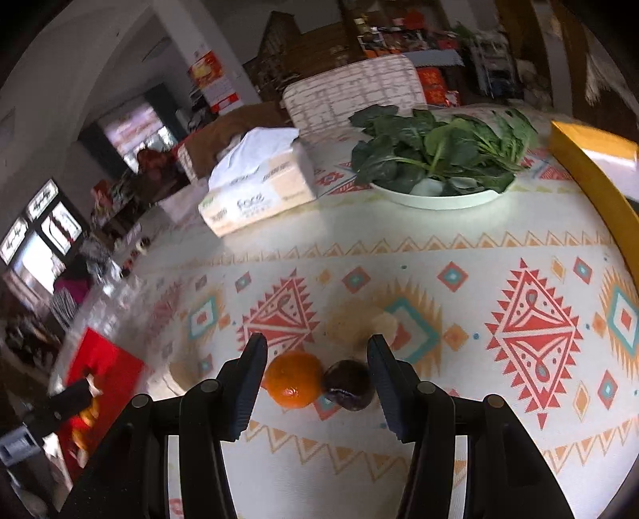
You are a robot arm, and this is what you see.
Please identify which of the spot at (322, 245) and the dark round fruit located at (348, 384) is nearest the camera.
the dark round fruit located at (348, 384)
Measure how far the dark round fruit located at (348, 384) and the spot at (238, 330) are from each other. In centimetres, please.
11.8 cm
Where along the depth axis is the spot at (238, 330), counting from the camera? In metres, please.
0.197 m
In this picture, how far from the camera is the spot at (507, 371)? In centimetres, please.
9.7 cm
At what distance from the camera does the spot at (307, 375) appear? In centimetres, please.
12.2 cm
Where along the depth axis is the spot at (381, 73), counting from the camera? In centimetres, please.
50.1 cm
